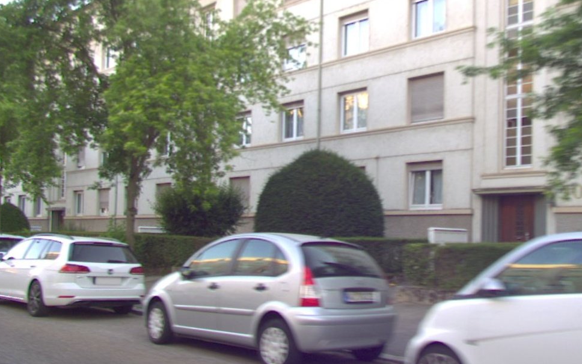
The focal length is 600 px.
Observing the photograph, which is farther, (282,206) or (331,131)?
(331,131)

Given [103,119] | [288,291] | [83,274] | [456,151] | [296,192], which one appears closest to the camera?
[288,291]

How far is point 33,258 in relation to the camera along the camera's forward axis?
10.9 meters

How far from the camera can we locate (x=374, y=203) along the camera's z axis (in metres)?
17.7

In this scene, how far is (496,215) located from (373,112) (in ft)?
20.9

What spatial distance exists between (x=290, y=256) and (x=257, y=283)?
517 mm

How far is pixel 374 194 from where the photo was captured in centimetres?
1783

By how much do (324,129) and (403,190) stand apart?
192 inches

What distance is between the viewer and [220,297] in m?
7.15

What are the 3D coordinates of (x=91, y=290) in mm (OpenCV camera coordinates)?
(-3351, 1809, 10623)

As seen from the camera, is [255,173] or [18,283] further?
[255,173]

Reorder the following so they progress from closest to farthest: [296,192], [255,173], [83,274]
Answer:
[83,274] < [296,192] < [255,173]

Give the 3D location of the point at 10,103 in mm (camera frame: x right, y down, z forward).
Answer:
(-11697, -3186, 27115)

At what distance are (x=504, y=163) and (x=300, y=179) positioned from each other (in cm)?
694

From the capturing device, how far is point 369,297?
21.7 feet

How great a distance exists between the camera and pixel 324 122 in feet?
81.3

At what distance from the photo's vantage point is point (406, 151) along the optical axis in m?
21.4

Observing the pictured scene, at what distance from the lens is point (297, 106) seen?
86.4ft

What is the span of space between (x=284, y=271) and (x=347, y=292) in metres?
0.73

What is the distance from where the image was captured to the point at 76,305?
10526 mm

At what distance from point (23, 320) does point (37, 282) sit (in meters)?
0.66

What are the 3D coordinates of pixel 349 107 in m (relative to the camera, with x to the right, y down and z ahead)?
(2.44, -2.95, 24.69)

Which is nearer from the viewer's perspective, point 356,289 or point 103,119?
point 356,289
